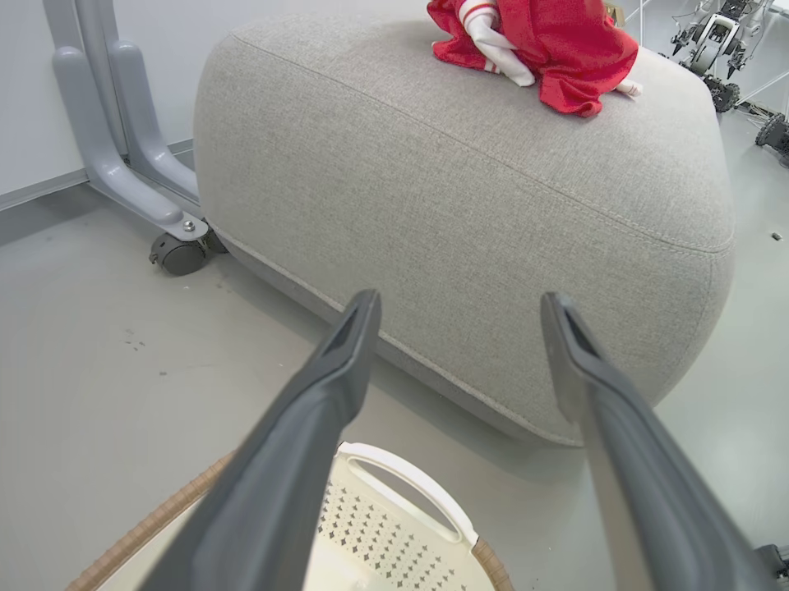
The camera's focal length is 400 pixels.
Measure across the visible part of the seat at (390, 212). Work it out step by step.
Real size ≈ 52.9 cm
Edges: (198, 181), (734, 268)
Apparent size = √((734 - 198)² + (268 - 181)²) = 543 px
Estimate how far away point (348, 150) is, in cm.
33.9
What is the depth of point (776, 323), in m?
0.87
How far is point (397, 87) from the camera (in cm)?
34.0
